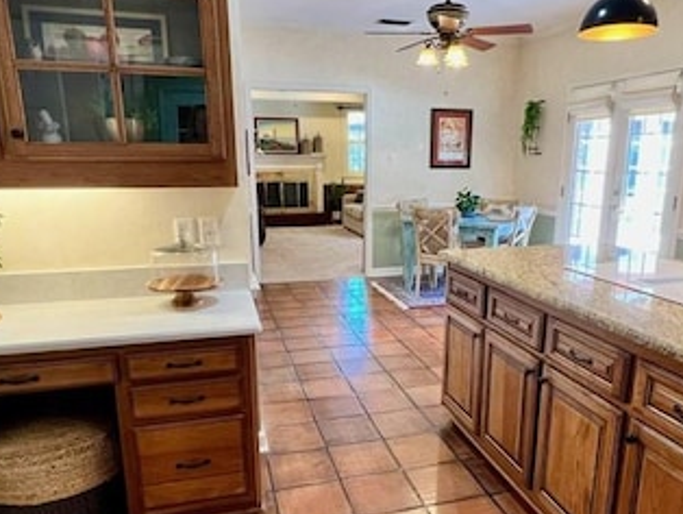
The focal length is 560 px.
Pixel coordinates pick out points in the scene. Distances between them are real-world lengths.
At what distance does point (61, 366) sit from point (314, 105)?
10499 millimetres

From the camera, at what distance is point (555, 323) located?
1882mm

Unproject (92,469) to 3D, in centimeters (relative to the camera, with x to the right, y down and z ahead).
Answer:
(-93, 82, 215)

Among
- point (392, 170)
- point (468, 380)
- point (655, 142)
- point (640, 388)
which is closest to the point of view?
point (640, 388)

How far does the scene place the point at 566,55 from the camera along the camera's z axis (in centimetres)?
559

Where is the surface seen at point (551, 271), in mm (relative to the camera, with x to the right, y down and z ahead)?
(880, 65, 2247)

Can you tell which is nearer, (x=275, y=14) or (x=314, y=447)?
(x=314, y=447)

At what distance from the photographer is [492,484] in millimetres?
2384

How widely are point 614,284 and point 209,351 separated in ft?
4.96

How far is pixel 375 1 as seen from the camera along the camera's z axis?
16.5 feet

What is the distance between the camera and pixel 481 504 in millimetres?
2250

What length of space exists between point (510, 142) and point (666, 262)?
179 inches

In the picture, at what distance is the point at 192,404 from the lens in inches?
81.7

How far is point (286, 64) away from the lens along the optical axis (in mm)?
6082

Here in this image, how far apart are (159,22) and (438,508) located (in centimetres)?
215

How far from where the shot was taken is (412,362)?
383 centimetres

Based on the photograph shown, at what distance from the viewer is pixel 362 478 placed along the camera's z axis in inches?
97.5

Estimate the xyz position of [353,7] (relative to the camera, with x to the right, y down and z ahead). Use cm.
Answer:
(14, -223, 525)

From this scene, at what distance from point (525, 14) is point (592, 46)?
714 mm

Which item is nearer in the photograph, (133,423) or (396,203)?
(133,423)

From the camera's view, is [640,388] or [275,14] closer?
[640,388]

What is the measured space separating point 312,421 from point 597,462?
1.68 meters

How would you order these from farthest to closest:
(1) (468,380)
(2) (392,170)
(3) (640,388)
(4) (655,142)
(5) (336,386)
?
(2) (392,170) > (4) (655,142) > (5) (336,386) > (1) (468,380) > (3) (640,388)
